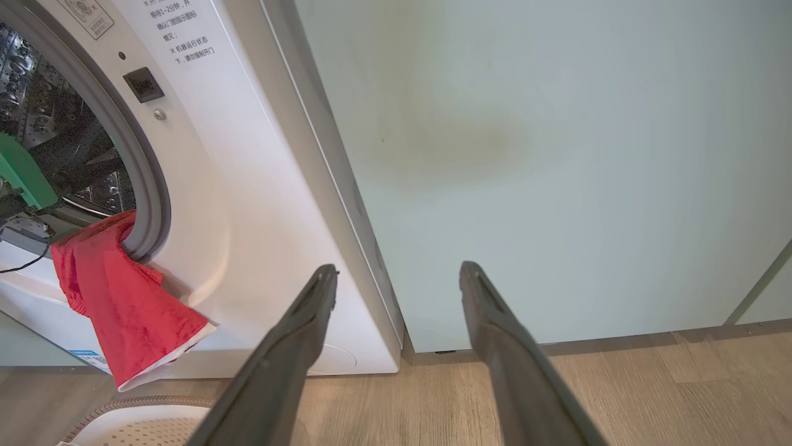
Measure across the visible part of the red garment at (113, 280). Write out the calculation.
Actual size ≈ 18.9 cm
Edges: (81, 230), (163, 356)
Apparent size = sqrt((163 - 81)^2 + (356 - 230)^2) = 150 px
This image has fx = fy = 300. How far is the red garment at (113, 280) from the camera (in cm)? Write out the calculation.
Distance = focal length * actual size / apparent size = 300 * 18.9 / 150 = 37.8 cm
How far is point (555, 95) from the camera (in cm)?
20.0
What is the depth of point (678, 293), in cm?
33.5
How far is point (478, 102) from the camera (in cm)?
20.5
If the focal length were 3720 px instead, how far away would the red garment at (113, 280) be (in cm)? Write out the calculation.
Distance = focal length * actual size / apparent size = 3720 * 18.9 / 150 = 468.7 cm
